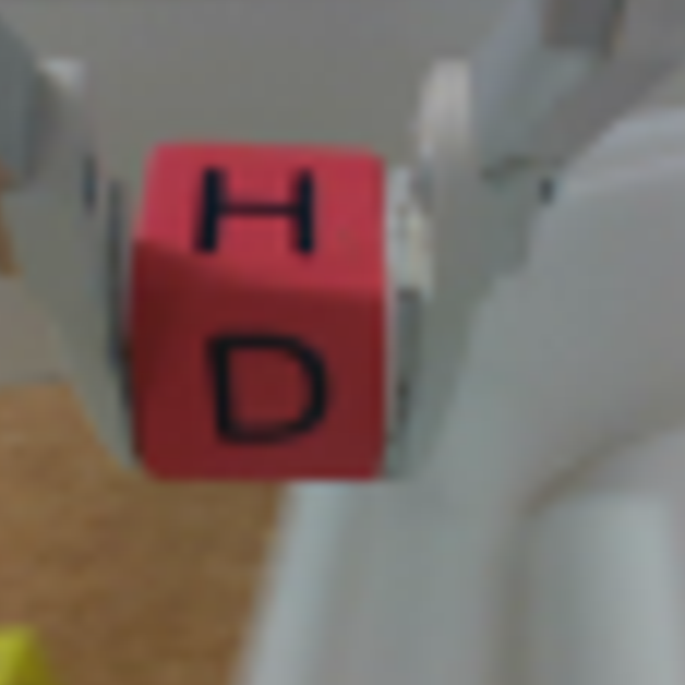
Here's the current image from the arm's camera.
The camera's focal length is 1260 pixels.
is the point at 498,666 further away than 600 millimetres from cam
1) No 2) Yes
1) No
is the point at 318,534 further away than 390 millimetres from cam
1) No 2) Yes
1) No
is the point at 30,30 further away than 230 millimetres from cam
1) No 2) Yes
2) Yes
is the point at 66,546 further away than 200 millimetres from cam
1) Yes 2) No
1) Yes
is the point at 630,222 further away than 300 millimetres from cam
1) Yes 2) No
1) Yes
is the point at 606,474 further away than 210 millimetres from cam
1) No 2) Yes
2) Yes
